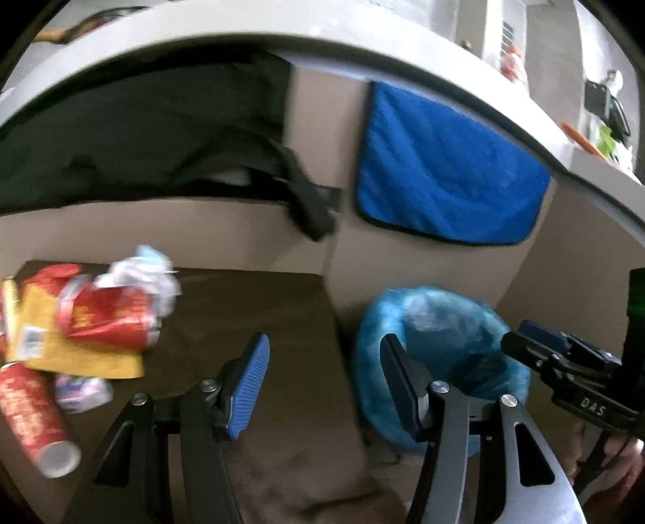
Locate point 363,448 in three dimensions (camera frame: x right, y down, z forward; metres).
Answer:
(0.033, 0.143, 0.164)

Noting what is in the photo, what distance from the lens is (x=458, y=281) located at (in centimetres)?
38.4

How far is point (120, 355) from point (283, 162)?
231 mm

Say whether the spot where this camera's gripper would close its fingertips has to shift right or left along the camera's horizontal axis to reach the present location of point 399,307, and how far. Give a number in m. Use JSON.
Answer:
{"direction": "right", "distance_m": 0.095}

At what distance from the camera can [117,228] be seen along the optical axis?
0.799 feet

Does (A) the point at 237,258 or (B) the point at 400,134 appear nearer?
(B) the point at 400,134

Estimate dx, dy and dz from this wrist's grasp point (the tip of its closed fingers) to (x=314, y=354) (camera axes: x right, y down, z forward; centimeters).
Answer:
(-0.8, 4.4, 10.1)

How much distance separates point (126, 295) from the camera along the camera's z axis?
0.170 m

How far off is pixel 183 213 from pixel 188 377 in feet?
0.605

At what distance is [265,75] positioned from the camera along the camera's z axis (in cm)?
17.7

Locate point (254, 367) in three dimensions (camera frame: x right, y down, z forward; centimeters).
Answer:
(-2.8, 3.9, 9.4)

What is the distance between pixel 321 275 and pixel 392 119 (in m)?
0.214

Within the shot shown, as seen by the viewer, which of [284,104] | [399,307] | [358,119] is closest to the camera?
[284,104]

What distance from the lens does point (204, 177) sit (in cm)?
23.4

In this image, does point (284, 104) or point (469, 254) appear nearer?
point (284, 104)

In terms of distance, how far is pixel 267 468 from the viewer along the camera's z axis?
0.439 ft

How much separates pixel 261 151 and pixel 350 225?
138 millimetres

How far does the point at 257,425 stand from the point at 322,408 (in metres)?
0.057

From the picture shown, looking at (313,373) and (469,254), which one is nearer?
(313,373)

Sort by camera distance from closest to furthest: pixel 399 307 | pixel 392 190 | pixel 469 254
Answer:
pixel 392 190, pixel 399 307, pixel 469 254

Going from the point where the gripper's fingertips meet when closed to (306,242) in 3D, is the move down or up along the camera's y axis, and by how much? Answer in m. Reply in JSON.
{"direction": "up", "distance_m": 0.071}

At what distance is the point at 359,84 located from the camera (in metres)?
0.197

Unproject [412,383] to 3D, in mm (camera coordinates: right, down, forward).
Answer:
(31, 38, 76)

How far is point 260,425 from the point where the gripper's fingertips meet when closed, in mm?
102

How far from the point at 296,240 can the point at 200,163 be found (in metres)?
0.147

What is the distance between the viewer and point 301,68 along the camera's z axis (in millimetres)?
183

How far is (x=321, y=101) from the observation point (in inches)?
8.10
